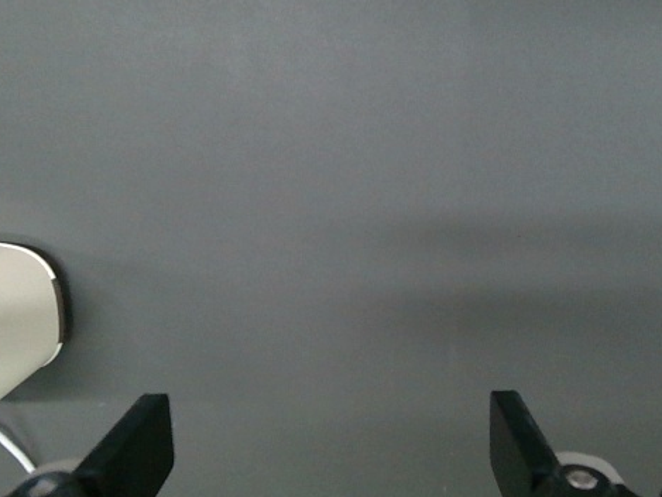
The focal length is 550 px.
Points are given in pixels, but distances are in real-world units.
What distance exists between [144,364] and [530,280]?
1.346 ft

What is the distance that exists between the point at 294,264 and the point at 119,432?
1.383 ft

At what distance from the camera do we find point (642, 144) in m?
0.49

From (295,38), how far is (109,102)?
0.615ft

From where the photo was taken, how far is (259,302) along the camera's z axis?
568 millimetres

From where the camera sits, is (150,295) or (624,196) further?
(150,295)

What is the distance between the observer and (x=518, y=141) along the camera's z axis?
0.50 meters

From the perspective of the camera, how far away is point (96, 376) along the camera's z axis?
60.5 cm

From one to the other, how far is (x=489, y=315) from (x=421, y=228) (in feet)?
0.38

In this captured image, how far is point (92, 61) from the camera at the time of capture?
516 millimetres

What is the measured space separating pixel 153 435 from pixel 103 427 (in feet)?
1.76

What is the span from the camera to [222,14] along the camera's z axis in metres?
0.49

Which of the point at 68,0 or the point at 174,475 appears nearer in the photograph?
the point at 68,0

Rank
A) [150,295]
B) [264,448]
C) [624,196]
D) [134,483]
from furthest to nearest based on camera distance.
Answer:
[264,448], [150,295], [624,196], [134,483]

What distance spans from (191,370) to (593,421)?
17.03 inches

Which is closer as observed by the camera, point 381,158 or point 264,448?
point 381,158

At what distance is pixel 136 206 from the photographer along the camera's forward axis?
0.55 meters

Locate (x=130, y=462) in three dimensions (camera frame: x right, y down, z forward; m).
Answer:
(-0.046, 0.049, 0.132)

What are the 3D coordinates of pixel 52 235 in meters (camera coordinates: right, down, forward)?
(-0.278, -0.014, 0.565)

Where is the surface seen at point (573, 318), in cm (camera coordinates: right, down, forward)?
(24.8, 7.1, 54.6)

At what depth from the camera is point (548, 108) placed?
49.4 centimetres

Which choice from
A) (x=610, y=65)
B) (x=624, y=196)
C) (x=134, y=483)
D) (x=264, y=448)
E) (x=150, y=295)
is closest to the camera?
(x=134, y=483)

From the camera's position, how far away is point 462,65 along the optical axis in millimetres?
490
